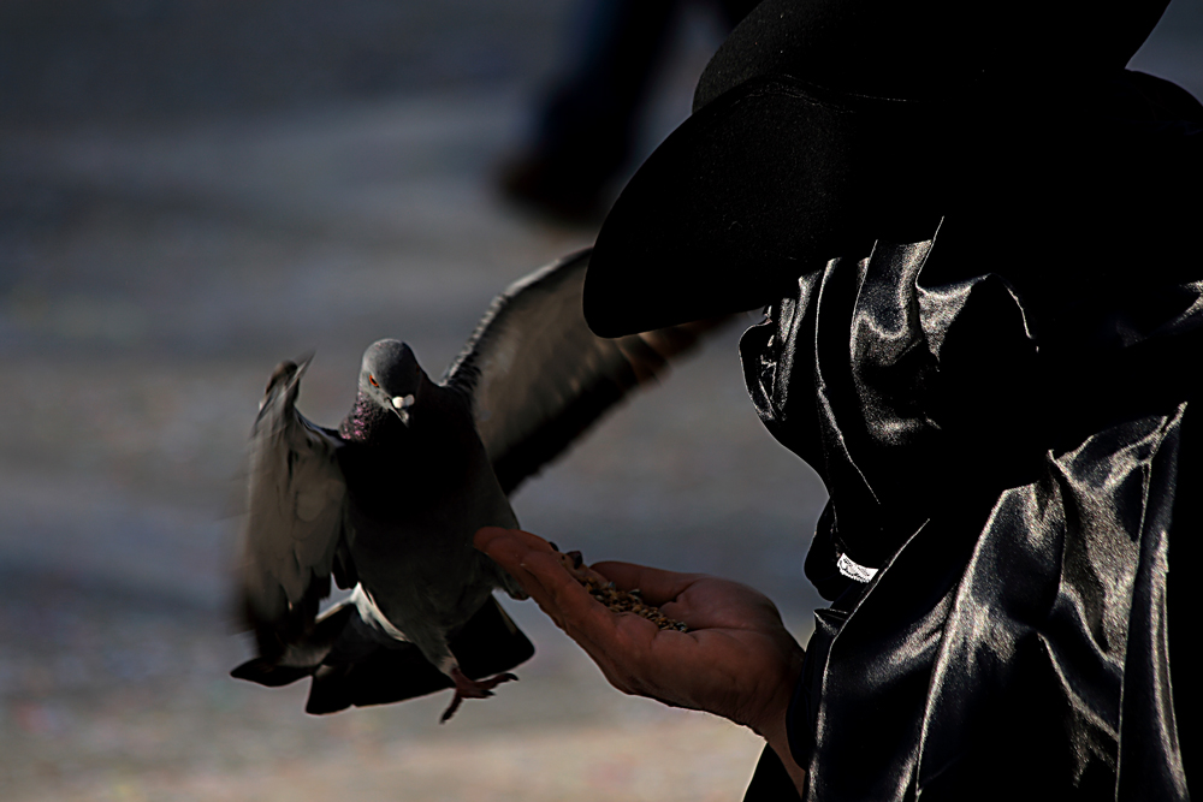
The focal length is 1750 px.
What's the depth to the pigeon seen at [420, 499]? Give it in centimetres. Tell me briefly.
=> 92.4 cm, roughly.
